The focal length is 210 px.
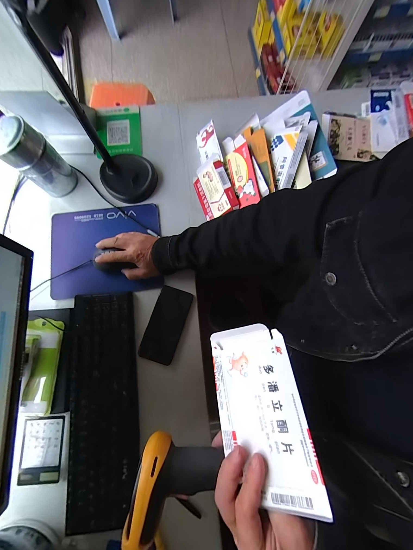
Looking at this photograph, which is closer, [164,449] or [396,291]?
[396,291]

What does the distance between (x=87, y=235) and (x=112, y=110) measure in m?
0.367

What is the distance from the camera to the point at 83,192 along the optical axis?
21.01 inches

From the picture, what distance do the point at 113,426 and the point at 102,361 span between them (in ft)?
0.404

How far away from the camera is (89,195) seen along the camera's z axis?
20.80 inches

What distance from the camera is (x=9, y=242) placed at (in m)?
0.369

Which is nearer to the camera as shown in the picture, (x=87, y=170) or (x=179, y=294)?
(x=179, y=294)

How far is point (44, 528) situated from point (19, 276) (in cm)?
46.4

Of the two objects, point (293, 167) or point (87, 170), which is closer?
point (293, 167)

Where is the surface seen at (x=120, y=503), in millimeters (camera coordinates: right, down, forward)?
(-156, 412, 378)

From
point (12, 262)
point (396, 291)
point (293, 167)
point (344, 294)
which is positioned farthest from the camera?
point (293, 167)

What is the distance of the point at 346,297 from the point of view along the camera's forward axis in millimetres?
219

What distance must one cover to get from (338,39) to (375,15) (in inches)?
6.50

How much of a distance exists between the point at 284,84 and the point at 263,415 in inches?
73.36

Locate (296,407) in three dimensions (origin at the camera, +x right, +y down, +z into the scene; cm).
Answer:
(9.0, 13.2, 20.8)

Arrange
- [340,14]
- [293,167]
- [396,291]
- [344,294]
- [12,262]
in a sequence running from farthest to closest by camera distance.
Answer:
[340,14] → [293,167] → [12,262] → [344,294] → [396,291]

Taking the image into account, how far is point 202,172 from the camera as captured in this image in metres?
0.500

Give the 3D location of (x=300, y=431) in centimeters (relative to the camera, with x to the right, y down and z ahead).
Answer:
(9.0, 14.9, 20.0)

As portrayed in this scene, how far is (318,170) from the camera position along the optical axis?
44.7 cm

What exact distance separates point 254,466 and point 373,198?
0.278m

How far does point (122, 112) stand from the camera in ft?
1.912

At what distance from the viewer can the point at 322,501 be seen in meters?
0.175

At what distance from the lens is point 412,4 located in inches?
42.14
